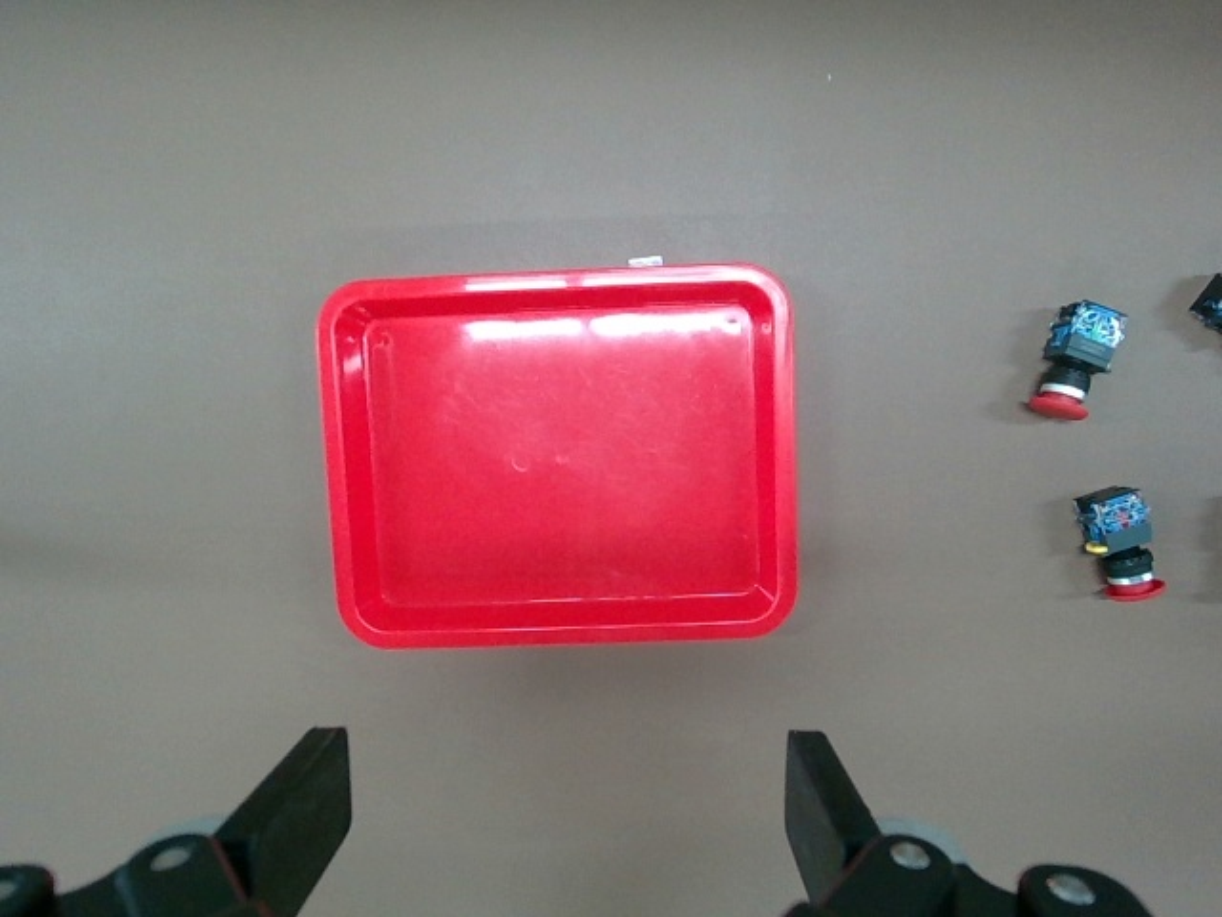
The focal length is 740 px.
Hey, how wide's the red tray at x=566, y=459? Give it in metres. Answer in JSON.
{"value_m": 0.336}
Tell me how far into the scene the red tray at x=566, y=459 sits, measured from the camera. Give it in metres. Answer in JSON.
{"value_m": 0.562}
